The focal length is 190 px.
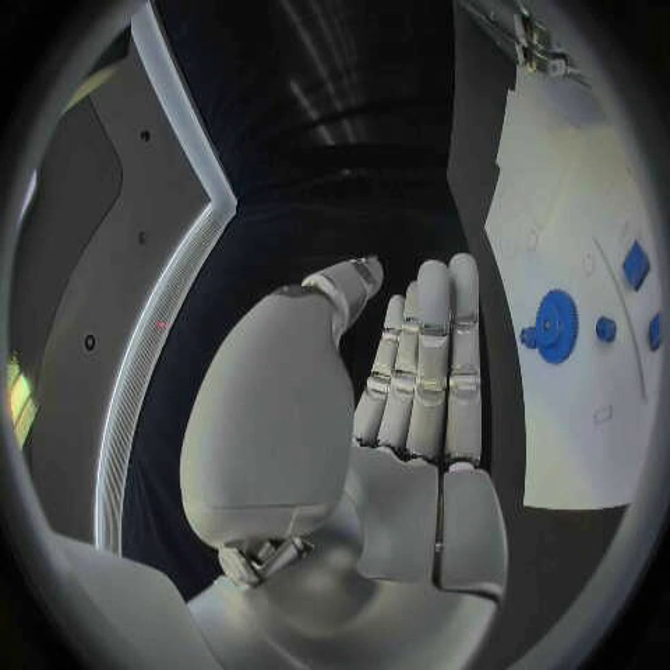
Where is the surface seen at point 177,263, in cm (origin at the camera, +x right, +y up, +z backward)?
(-134.2, 49.2, -121.9)

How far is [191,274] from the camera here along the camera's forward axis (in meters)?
1.288

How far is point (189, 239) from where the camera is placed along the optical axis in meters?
1.292

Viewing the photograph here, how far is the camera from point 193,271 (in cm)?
129.6

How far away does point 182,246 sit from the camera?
1256 millimetres

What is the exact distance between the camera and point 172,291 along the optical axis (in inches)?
46.28

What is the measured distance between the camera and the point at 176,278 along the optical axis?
120.4cm

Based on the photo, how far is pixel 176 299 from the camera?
46.93 inches

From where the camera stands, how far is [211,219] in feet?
4.688

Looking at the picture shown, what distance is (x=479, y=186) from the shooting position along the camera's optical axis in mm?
304
